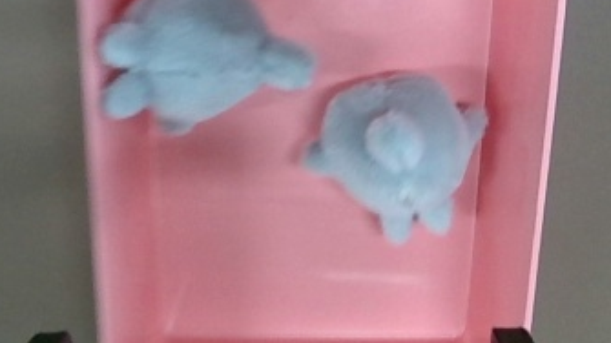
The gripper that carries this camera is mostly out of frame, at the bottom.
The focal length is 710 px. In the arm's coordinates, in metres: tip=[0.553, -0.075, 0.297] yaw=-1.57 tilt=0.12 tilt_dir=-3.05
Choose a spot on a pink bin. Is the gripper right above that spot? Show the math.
Pink bin: pixel (261, 256)
Where the gripper would land: (300, 91)
Error right in the image ≈ -0.031 m
Error up in the image ≈ -0.130 m
Image right, in the arm's axes = (cos(yaw), sin(yaw)) = (cos(-1.57), sin(-1.57)) = (0.001, -1.000)
Image up, in the arm's axes = (-sin(yaw), cos(yaw)) = (1.000, 0.001)
Move = error right · image right + error up · image up = -0.031 · (0.001, -1.000) + (-0.130) · (1.000, 0.001) = (-0.130, 0.031) m
Goal = tip + move = (0.553, -0.075) + (-0.130, 0.031) = (0.423, -0.044) m
Distance to move = √((-0.130)² + 0.031²) = 0.134 m
Lined up (within 0.02 m)? 0.134 ≥ 0.02, so no
